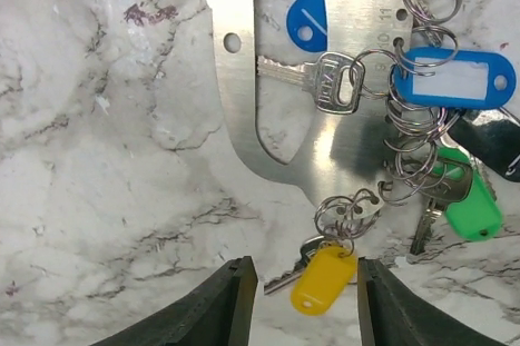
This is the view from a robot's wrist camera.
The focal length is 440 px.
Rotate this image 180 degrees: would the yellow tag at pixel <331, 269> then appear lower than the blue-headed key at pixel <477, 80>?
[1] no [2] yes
[1]
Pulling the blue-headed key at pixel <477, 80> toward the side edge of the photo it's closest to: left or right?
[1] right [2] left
[1]
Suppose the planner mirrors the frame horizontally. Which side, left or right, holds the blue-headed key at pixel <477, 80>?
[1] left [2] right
[1]
